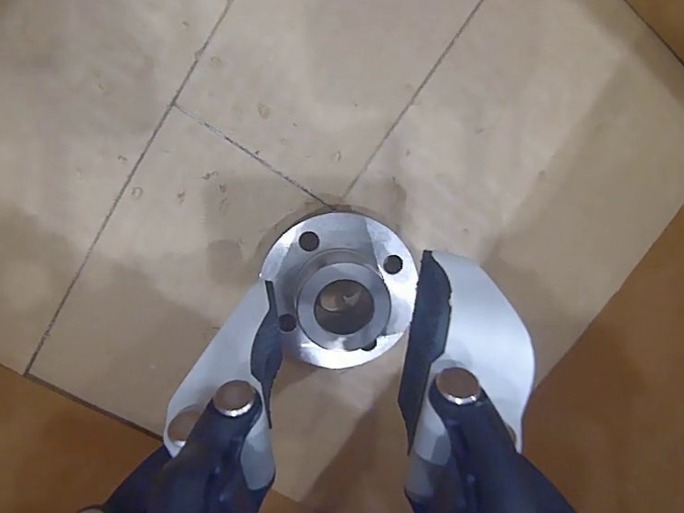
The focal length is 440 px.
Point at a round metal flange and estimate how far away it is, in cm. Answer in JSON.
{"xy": [341, 301], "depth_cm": 15.3}
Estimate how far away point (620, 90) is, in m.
0.141
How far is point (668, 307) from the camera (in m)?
0.142
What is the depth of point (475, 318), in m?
0.101
